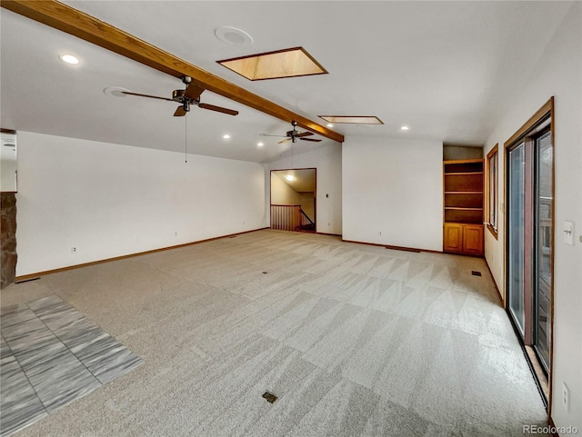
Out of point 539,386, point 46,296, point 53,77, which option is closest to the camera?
point 539,386

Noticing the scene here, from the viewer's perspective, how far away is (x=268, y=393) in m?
1.83

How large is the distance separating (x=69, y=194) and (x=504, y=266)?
23.3 feet

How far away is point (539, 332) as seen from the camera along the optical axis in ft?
7.50

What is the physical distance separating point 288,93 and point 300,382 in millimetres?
3446

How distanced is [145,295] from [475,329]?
411 cm

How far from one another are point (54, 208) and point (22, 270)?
1.14m

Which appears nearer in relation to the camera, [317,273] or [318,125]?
[317,273]

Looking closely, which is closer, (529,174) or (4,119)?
(529,174)

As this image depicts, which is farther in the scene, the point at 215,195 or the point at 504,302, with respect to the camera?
the point at 215,195

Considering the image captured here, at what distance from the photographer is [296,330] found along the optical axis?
2.67m

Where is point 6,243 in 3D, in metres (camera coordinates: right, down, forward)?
(-4.55, 0.41, 4.07)

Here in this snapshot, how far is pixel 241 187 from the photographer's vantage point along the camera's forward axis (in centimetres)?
851

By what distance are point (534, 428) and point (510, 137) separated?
2.68 meters

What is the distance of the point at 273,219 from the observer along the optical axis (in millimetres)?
9953

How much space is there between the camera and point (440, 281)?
405 centimetres

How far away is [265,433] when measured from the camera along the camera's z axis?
60.4 inches

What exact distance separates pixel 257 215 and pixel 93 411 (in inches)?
303

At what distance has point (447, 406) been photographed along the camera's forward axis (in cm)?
171

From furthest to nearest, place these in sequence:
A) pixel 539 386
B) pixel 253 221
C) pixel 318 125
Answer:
pixel 253 221, pixel 318 125, pixel 539 386

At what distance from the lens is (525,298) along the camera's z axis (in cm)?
248

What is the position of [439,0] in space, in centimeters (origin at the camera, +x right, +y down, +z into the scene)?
(84, -123, 143)

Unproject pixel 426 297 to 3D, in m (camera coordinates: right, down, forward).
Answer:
(1.85, 1.07, 3.45)
